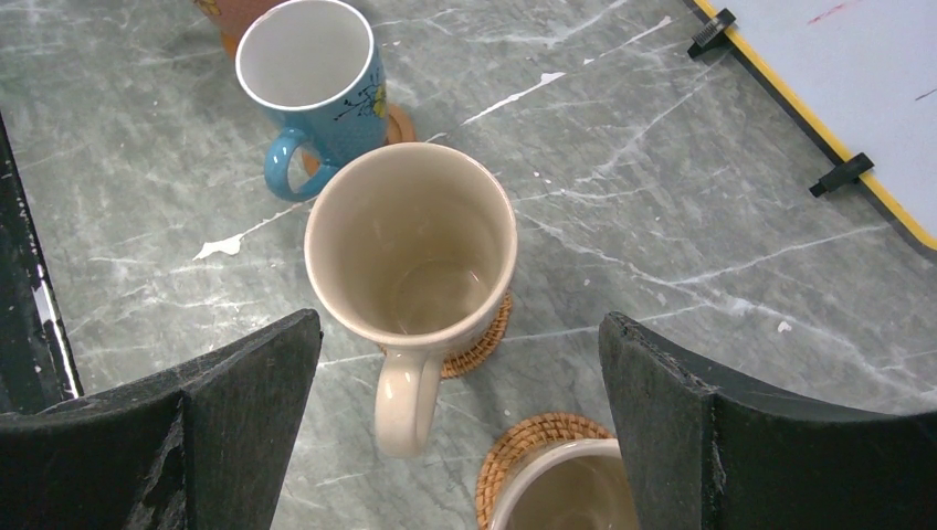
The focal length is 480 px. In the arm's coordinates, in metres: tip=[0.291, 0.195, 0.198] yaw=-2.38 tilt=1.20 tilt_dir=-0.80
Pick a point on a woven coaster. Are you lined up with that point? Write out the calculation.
Woven coaster: at (460, 363)
Going straight down, the gripper lands at: (475, 380)
Gap right in the picture ≈ -0.010 m
Gap up in the picture ≈ 0.010 m
Picture right, in the arm's axes = (cos(yaw), sin(yaw)) = (cos(-2.38), sin(-2.38)) = (-0.724, -0.690)
Picture up, in the arm's axes = (-sin(yaw), cos(yaw)) = (0.690, -0.724)
Move = gap right × picture right + gap up × picture up = -0.010 × (-0.724, -0.690) + 0.010 × (0.690, -0.724) = (0.014, 0.000) m
New position = tip + move = (0.291, 0.195) + (0.014, 0.000) = (0.305, 0.195) m
Length of the move = √(0.014² + 0.000²) = 0.014 m
Lined up (within 0.02 m)? 0.014 < 0.02, so yes
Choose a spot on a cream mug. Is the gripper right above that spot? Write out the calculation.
Cream mug: at (411, 229)
Going straight down, the gripper lands at: (475, 380)
Gap right in the picture ≈ -0.035 m
Gap up in the picture ≈ 0.076 m
Picture right, in the arm's axes = (cos(yaw), sin(yaw)) = (cos(-2.38), sin(-2.38)) = (-0.724, -0.690)
Picture up, in the arm's axes = (-sin(yaw), cos(yaw)) = (0.690, -0.724)
Move = gap right × picture right + gap up × picture up = -0.035 × (-0.724, -0.690) + 0.076 × (0.690, -0.724) = (0.078, -0.031) m
New position = tip + move = (0.291, 0.195) + (0.078, -0.031) = (0.369, 0.164) m
Length of the move = √(0.078² + (-0.031)²) = 0.084 m
Lined up (within 0.02 m)? 0.084 ≥ 0.02, so no
